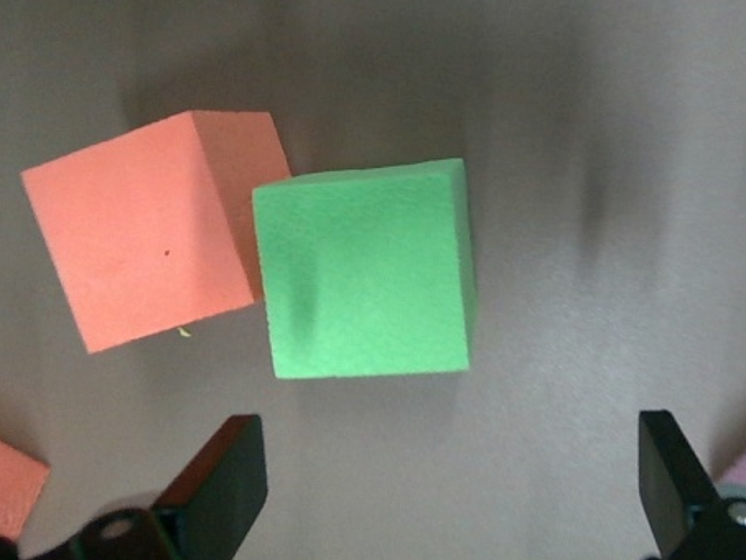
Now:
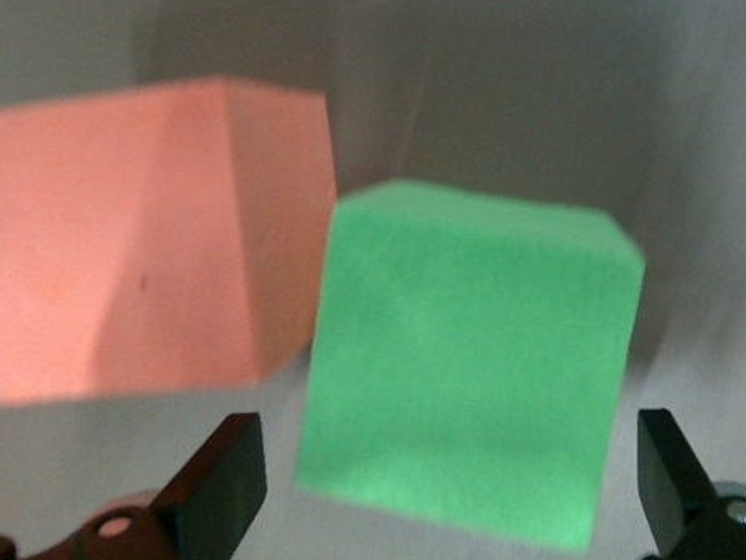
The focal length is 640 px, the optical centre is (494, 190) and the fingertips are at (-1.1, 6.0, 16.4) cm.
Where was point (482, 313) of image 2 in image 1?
[362, 232]
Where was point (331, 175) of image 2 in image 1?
[285, 163]
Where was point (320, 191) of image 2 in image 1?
[276, 175]
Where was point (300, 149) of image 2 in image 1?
[255, 146]
